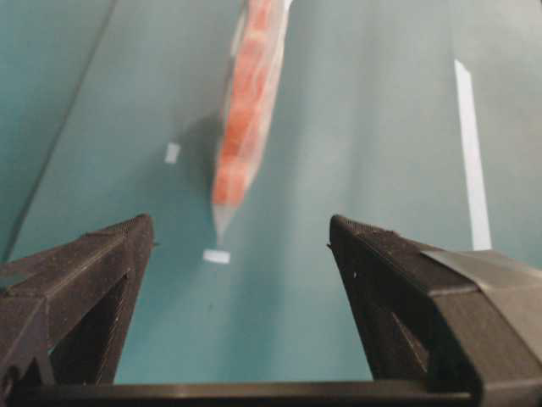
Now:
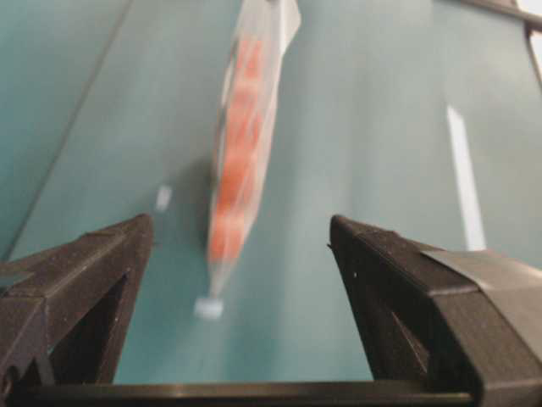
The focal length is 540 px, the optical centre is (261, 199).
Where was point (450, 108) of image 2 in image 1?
[456, 61]
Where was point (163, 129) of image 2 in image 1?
[170, 84]
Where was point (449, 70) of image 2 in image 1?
[460, 20]
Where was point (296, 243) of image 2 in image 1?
[300, 197]
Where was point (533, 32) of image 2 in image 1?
out of view
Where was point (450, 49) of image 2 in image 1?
out of view
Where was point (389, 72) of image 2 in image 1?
[399, 22]
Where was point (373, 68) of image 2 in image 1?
[382, 18]
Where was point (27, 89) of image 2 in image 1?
[37, 45]
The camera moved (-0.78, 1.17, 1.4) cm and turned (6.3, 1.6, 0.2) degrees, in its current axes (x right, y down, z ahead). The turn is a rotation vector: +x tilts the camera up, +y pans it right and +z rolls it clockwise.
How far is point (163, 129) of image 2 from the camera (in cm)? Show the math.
Match in image 1: (170, 84)
Lens distortion: small
Without the rotation = (170, 84) rotated by (-6.3, -1.6, -0.2) degrees = (156, 145)
Shift in y = 145 - 129 = 16 px
Pixels from centre = 145 - 199 = -54 px
Depth = (focal length * move down - pixels from centre * move ahead) / shift = (540 * 1.17 - (-54) * 1.4) / 16 = (631.8 - (-75.6)) / 16 = 707.4 / 16 = 44.2 cm
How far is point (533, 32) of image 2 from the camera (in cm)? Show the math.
Match in image 1: out of view, so can't triangulate
Depth by eye ≈ 68.1 cm
